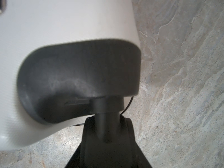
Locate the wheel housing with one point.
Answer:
[77,78]

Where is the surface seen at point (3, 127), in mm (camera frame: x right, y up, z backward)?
(-65, -25, -51)

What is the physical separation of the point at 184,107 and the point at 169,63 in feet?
0.360

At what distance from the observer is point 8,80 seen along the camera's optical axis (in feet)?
0.172

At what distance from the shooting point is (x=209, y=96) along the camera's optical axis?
24.3 centimetres

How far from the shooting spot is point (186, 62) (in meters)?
0.255

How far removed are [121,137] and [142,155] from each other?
0.017 metres

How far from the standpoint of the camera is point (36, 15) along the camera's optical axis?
55 millimetres

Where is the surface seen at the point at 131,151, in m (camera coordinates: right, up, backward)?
(0.013, -0.043, -0.062)

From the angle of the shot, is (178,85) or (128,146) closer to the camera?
(128,146)

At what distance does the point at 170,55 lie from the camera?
0.853ft

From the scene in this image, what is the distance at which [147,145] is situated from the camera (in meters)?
0.235

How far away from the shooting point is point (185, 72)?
25.3cm

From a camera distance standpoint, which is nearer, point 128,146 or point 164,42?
point 128,146

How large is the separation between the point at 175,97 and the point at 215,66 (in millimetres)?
116

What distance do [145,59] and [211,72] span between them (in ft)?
0.513

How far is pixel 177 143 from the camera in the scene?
9.16 inches
